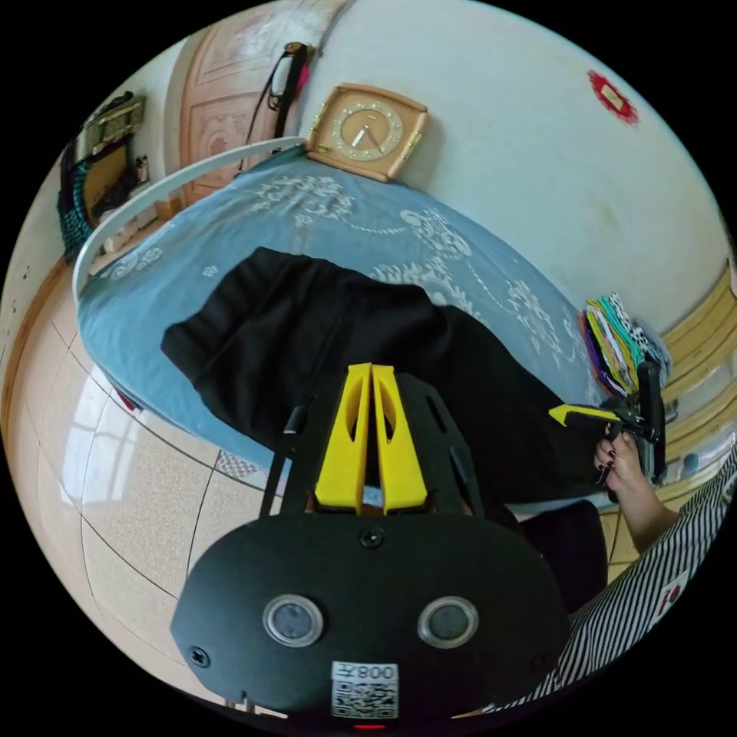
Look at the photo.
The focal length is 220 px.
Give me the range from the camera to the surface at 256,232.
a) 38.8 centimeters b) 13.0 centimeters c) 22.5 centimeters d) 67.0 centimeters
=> a) 38.8 centimeters
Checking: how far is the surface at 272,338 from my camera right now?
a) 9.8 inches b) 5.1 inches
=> a) 9.8 inches
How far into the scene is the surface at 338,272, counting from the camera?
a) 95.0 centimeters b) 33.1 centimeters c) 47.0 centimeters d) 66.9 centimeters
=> b) 33.1 centimeters
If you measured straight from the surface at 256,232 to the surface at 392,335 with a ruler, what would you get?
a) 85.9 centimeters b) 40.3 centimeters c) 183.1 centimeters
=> b) 40.3 centimeters
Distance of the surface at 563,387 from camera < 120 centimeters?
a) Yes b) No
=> a) Yes
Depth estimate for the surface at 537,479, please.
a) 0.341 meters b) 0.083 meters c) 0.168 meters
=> a) 0.341 meters
